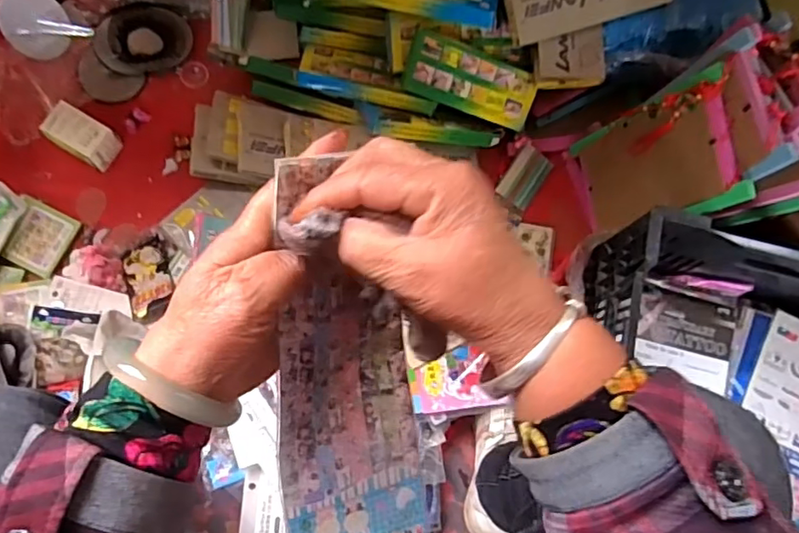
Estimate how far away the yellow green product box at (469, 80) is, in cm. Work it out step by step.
Endpoints: (408, 54), (533, 103)
True size ≈ 17.3 cm
Size in the image = √((533 − 408)² + (103 − 54)²) = 134 px
Focal length ≈ 580 px
Depth = focal length × true size / size in the image = 580 × 17.3 / 134 = 74.9 cm
